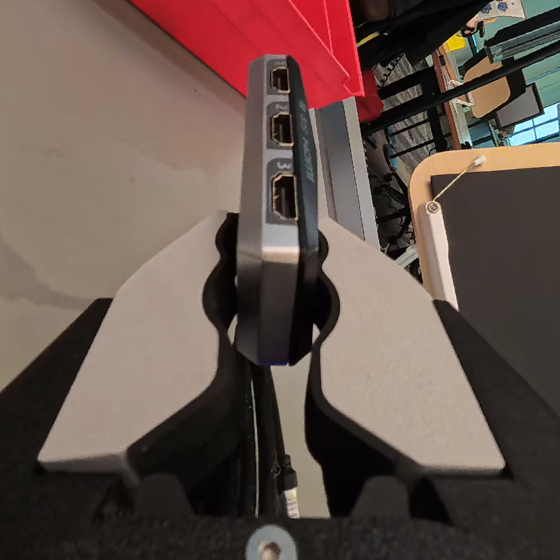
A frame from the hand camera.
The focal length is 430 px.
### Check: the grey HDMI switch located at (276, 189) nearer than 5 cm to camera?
No.

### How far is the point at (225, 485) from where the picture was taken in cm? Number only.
27.5

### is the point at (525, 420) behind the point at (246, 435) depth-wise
No.

